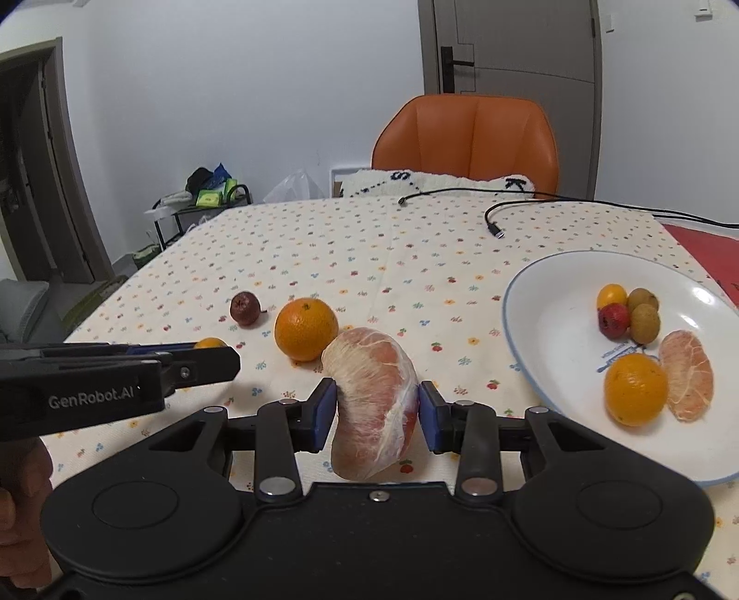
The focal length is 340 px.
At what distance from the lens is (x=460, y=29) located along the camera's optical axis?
1.176 meters

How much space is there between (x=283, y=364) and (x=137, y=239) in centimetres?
267.4

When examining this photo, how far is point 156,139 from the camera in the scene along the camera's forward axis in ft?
5.457

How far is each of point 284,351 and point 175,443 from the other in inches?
5.60

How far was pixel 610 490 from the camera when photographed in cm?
4.7

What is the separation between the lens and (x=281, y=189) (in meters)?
1.530

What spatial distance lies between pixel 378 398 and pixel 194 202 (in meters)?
1.994

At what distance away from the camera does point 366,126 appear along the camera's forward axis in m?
1.543

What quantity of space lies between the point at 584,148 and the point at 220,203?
6.297ft

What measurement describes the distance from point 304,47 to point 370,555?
6.136 ft

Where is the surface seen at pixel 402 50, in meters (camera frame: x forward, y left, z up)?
(1.293, -0.105, 1.194)

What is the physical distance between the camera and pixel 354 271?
12.54 inches

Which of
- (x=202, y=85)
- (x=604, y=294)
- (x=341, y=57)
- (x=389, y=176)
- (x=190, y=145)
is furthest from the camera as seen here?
(x=190, y=145)

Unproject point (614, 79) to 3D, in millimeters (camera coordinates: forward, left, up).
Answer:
(1036, -1066, 1024)

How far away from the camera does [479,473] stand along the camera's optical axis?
61mm

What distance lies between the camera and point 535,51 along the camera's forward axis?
116.3 centimetres

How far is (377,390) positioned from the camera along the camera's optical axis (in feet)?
0.430

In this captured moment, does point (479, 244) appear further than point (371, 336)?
Yes

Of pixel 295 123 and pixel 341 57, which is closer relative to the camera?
pixel 341 57

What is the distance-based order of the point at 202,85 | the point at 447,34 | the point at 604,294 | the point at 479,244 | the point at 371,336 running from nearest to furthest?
the point at 371,336 < the point at 604,294 < the point at 479,244 < the point at 447,34 < the point at 202,85

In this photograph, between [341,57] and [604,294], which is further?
[341,57]

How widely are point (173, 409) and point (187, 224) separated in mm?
1990

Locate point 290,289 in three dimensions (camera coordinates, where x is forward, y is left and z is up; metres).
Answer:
(0.302, 0.080, 0.013)
